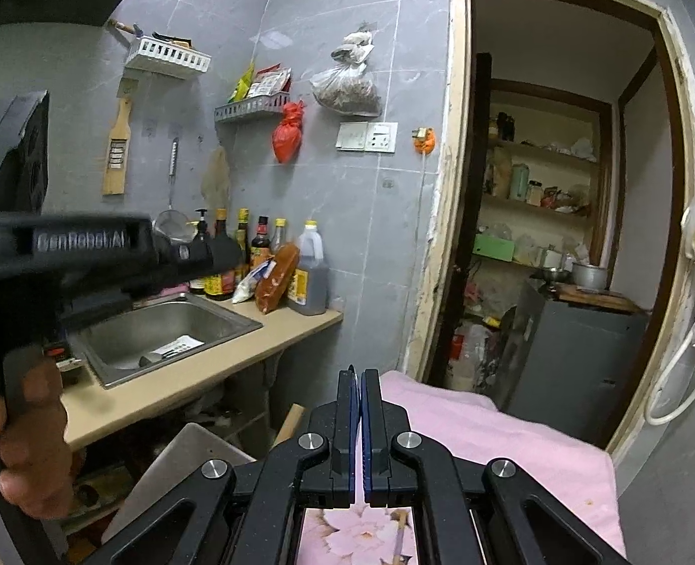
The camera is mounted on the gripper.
Q: please estimate depth for the chopstick at <396, 560>
A: 21.5 cm
Q: please estimate depth for the pink cloth at <526, 444>
A: 38.4 cm
Q: please estimate depth for the spot at <330, 60>
A: 78.8 cm
Q: please estimate depth for the spot at <414, 245>
A: 77.7 cm
Q: please estimate depth for the spot at <143, 143>
A: 70.6 cm
Q: please estimate depth for the spot at <475, 163>
A: 144.7 cm
Q: So how far away from us is the spot at <584, 371> in this picture?
A: 86.9 cm
Q: Which one is closer to the lens, the spot at <530, 204> or the spot at <223, 225>, in this image?
A: the spot at <223, 225>
